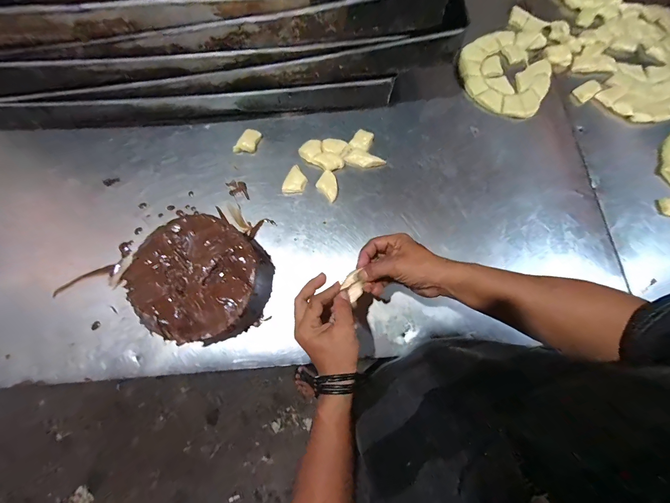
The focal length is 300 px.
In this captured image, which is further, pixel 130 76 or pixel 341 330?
pixel 130 76

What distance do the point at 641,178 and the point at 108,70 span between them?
36.92 inches

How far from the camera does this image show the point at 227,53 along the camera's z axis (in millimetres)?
451

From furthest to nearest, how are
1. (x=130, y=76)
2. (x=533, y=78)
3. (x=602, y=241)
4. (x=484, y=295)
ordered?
(x=533, y=78)
(x=602, y=241)
(x=130, y=76)
(x=484, y=295)

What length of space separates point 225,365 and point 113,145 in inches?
18.15

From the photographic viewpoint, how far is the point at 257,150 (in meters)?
0.563

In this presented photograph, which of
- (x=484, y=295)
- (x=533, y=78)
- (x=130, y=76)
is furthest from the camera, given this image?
(x=533, y=78)

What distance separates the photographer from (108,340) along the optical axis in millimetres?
466

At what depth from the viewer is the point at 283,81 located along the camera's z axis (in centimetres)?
50.4

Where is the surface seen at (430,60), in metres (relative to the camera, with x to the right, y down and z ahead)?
(0.161, -0.323, 0.501)

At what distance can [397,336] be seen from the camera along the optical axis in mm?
476

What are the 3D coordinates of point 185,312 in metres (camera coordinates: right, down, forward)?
(-0.216, 0.089, 0.429)

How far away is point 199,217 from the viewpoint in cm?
45.4

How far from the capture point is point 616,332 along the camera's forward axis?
0.963 ft

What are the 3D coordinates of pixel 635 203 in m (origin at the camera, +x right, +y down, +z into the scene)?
(0.549, -0.088, 0.540)

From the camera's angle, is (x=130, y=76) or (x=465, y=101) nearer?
(x=130, y=76)

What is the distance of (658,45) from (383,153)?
2.104 ft

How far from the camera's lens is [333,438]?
0.322m

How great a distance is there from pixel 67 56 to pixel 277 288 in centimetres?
45.4

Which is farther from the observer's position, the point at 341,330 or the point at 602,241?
the point at 602,241

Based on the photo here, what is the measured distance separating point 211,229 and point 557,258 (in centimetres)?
57.2

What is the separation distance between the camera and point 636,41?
626 mm
